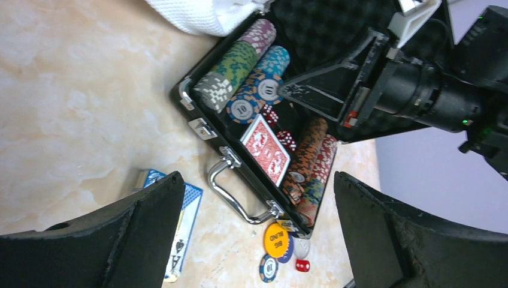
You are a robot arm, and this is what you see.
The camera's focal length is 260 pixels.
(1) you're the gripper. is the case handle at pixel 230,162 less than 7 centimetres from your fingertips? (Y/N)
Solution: N
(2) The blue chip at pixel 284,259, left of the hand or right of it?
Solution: Right!
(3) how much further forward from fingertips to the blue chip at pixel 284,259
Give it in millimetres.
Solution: Looks like 39 millimetres.
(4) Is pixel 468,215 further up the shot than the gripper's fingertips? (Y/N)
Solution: N.
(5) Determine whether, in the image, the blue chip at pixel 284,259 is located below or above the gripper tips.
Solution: In the image, the blue chip at pixel 284,259 is below the gripper tips.
